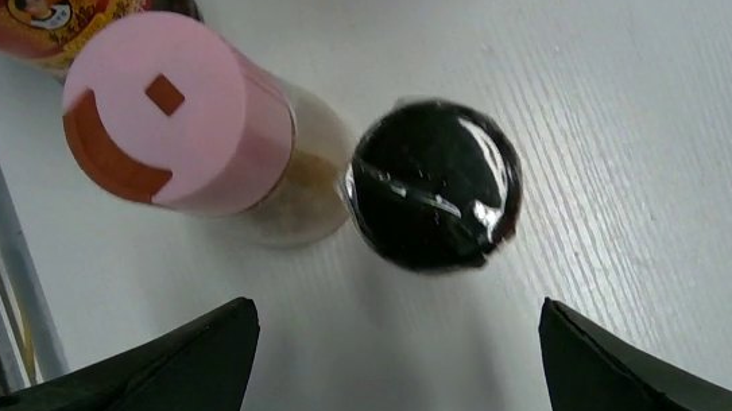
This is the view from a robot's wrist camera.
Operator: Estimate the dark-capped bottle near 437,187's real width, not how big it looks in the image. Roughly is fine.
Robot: 4 centimetres
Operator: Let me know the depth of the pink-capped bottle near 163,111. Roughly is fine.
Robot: 12 centimetres
